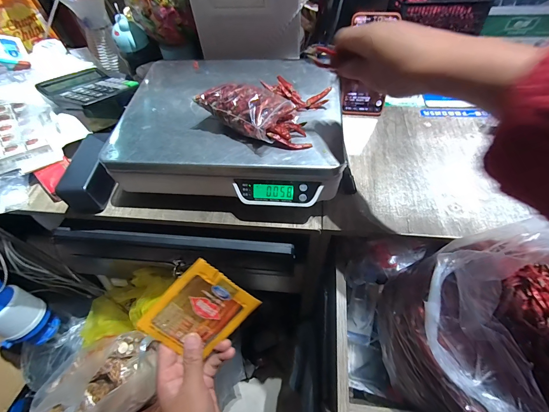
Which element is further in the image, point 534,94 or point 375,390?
point 375,390

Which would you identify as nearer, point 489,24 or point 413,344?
point 413,344

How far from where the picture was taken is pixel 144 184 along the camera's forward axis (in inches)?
16.37

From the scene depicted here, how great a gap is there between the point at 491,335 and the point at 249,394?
0.94 m

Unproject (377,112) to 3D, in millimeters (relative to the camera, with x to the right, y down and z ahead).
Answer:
(201, -183, 535)

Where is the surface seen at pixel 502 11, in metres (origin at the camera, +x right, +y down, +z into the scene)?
(1.152, -0.982, 1.369)

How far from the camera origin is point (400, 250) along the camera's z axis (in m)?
0.44

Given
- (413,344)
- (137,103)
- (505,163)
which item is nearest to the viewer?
(505,163)

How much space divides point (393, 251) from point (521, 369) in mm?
192

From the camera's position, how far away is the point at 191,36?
554mm

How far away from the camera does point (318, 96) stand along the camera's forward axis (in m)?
0.41

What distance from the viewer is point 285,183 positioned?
37.3 cm

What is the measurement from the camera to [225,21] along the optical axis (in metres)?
0.50

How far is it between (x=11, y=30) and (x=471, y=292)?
2.911 ft

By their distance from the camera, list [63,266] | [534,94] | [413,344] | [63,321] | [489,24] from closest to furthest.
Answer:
1. [534,94]
2. [413,344]
3. [63,266]
4. [63,321]
5. [489,24]

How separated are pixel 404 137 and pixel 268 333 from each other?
0.70 m

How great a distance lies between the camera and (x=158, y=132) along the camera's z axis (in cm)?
40.1

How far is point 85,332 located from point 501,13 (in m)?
2.19

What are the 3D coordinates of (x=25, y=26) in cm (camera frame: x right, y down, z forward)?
(-50.3, -36.3, 55.5)

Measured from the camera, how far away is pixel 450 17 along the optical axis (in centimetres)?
135.1

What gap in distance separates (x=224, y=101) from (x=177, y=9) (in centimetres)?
28.8

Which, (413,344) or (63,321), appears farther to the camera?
(63,321)

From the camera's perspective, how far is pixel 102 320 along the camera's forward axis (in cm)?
70.0
